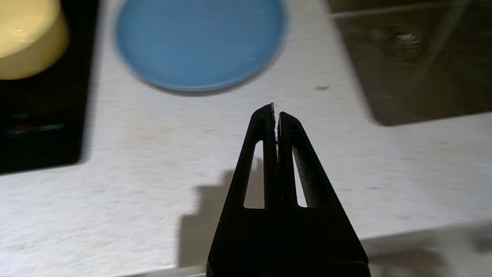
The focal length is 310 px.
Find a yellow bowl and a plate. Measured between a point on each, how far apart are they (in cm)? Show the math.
Yellow bowl: at (3, 27), depth: about 36.1 cm
Plate: at (200, 27), depth: about 38.5 cm
Offset across the image: about 23.1 cm
Depth offset = 38.5 - 36.1 = 2.4 cm
Total distance = sqrt(offset across the image^2 + depth offset^2) = sqrt(23.1^2 + 2.4^2) = 23.2 cm
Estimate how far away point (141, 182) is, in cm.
28.5
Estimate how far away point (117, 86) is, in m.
0.343
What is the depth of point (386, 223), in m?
0.262
